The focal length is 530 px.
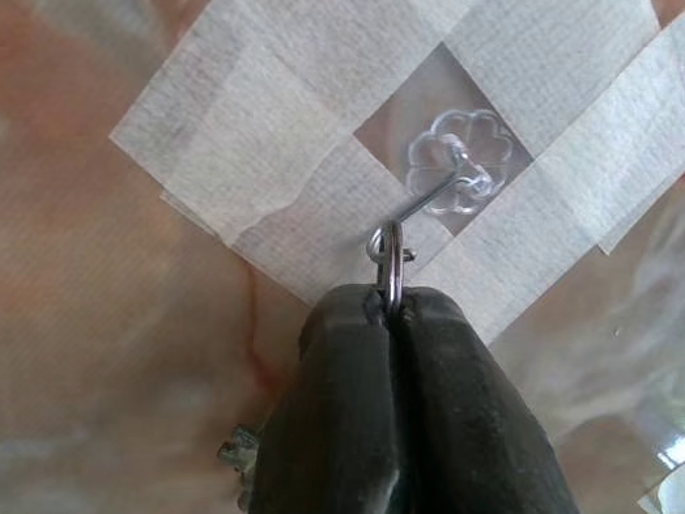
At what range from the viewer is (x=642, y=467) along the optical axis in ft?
0.588

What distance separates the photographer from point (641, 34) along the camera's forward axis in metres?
0.106

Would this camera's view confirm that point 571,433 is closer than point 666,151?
No

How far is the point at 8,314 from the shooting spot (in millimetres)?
98

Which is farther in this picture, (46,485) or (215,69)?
(46,485)

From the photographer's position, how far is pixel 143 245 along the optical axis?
0.100 metres

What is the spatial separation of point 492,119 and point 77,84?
7.6 cm

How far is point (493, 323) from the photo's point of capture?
13.2 centimetres

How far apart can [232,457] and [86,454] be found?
33 millimetres

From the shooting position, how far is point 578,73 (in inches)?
4.19

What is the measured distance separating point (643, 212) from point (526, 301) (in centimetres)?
3.5

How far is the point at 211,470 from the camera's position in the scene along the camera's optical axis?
131 millimetres

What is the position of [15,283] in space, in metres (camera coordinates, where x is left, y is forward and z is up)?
(0.061, 0.096, -0.005)

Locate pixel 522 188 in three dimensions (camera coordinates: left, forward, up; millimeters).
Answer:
(-39, 116, 15)

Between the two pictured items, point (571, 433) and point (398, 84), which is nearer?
point (398, 84)

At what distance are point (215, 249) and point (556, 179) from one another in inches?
2.94

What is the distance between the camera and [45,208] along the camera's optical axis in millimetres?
92

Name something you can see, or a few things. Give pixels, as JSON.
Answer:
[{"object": "clear taped hook", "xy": [452, 175]}, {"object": "thin key ring", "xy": [390, 255]}]
